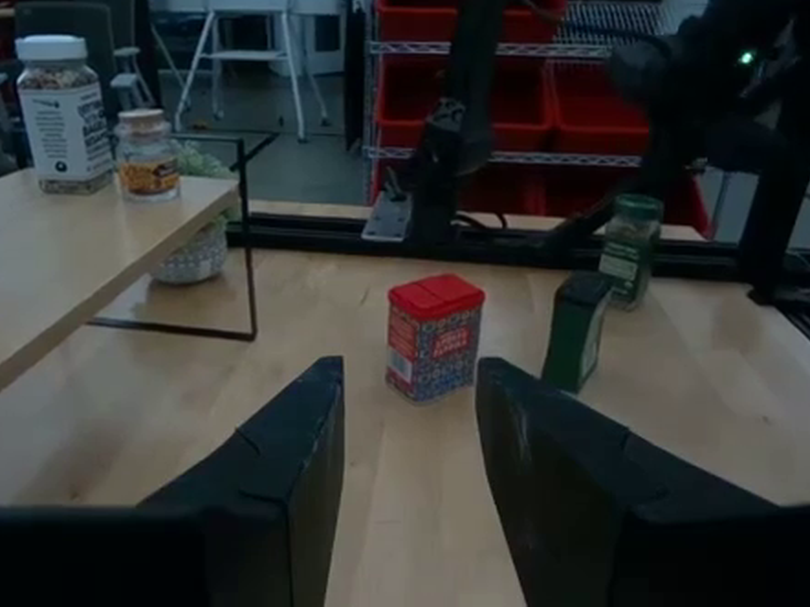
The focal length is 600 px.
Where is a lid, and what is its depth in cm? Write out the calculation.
Position in the image: (48, 46)
Edge pixels: (17, 47), (85, 47)
Size in pixels = 85 - 17 = 68 px
True size ~ 4.4 cm
Distance from the camera = focal length * true size / size in pixels = 600 * 4.4 / 68 = 38.8 cm
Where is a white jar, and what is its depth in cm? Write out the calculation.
Position in the image: (59, 94)
Edge pixels: (48, 35), (79, 193)
Size in pixels = sqrt((79 - 48)**2 + (193 - 35)**2) = 161 px
True size ~ 10.9 cm
Distance from the camera = focal length * true size / size in pixels = 600 * 10.9 / 161 = 40.6 cm
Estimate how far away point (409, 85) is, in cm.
201.3
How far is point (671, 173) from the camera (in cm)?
54.0
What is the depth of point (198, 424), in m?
0.43
